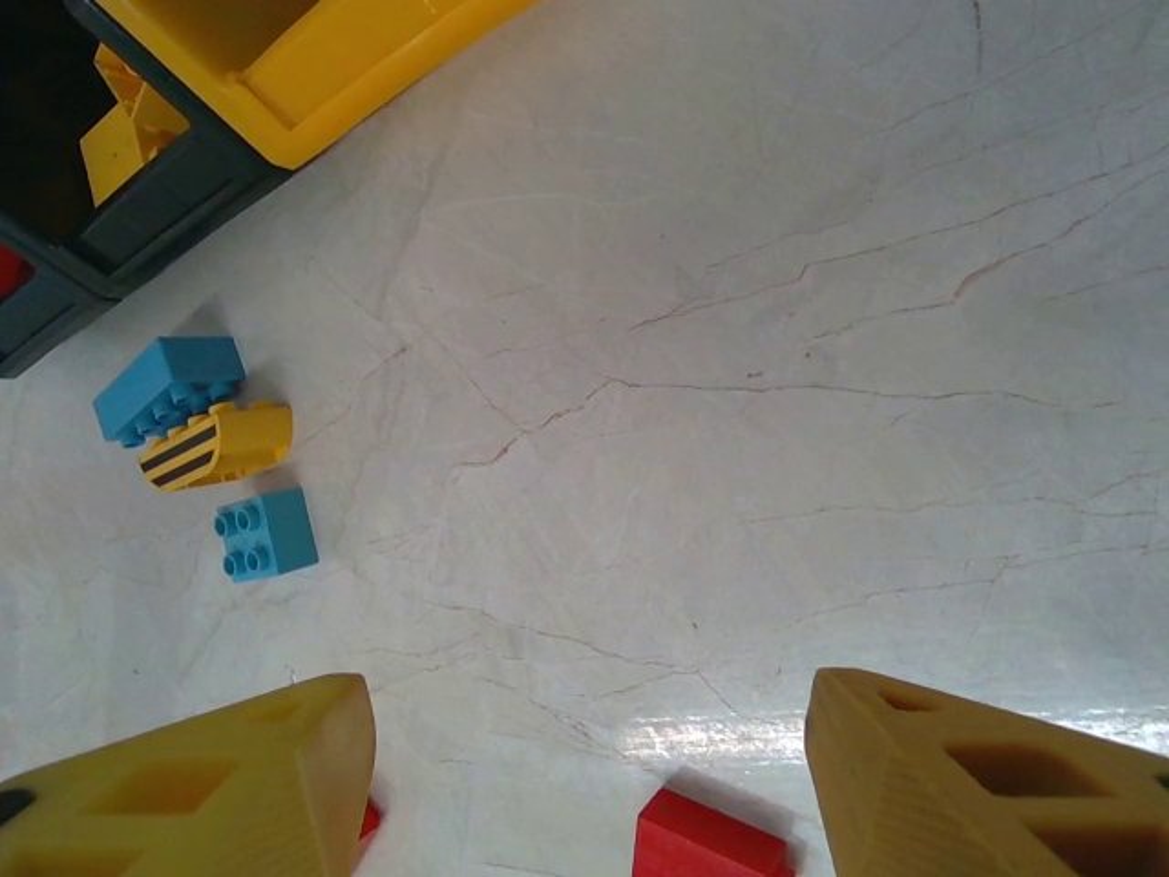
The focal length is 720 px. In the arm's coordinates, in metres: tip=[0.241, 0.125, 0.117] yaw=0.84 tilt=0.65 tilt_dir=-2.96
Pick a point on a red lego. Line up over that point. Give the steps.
Red lego: at (709, 841)
Going straight down, the gripper lands at: (803, 547)
Gap right in the image ≈ -0.022 m
Gap up in the image ≈ -0.082 m
Image right, in the arm's axes = (cos(yaw), sin(yaw)) = (cos(0.84), sin(0.84)) = (0.667, 0.745)
Image up, in the arm's axes = (-sin(yaw), cos(yaw)) = (-0.745, 0.667)
Move = gap right × image right + gap up × image up = -0.022 × (0.667, 0.745) + (-0.082) × (-0.745, 0.667) = (0.046, -0.071) m
Target = tip + move = (0.241, 0.125) + (0.046, -0.071) = (0.287, 0.054) m
Distance to move = √(0.046² + (-0.071)²) = 0.085 m
Lined up already (within 0.02 m)? 0.085 ≥ 0.02, so no
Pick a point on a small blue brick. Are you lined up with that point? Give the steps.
Small blue brick: at (265, 532)
Going straight down, the gripper lands at: (803, 547)
Gap right in the image ≈ -0.198 m
Gap up in the image ≈ -0.012 m (measured in the arm's xy plane; from this camera angle, the point appears above the landing spot)
Image right, in the arm's axes = (cos(yaw), sin(yaw)) = (cos(0.84), sin(0.84)) = (0.667, 0.745)
Image up, in the arm's axes = (-sin(yaw), cos(yaw)) = (-0.745, 0.667)
Move = gap right × image right + gap up × image up = -0.198 × (0.667, 0.745) + (-0.012) × (-0.745, 0.667) = (-0.123, -0.156) m
Target = tip + move = (0.241, 0.125) + (-0.123, -0.156) = (0.118, -0.031) m
Distance to move = √((-0.123)² + (-0.156)²) = 0.199 m
Lined up (within 0.02 m)? 0.199 ≥ 0.02, so no
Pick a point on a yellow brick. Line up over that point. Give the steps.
Yellow brick: at (125, 119)
Going straight down, the gripper lands at: (803, 547)
Gap right in the image ≈ -0.238 m
Gap up in the image ≈ 0.144 m
Image right, in the arm's axes = (cos(yaw), sin(yaw)) = (cos(0.84), sin(0.84)) = (0.667, 0.745)
Image up, in the arm's axes = (-sin(yaw), cos(yaw)) = (-0.745, 0.667)
Move = gap right × image right + gap up × image up = -0.238 × (0.667, 0.745) + 0.144 × (-0.745, 0.667) = (-0.266, -0.081) m
Target = tip + move = (0.241, 0.125) + (-0.266, -0.081) = (-0.025, 0.044) m
Distance to move = √((-0.266)² + (-0.081)²) = 0.278 m
Lined up already (within 0.02 m)? 0.278 ≥ 0.02, so no
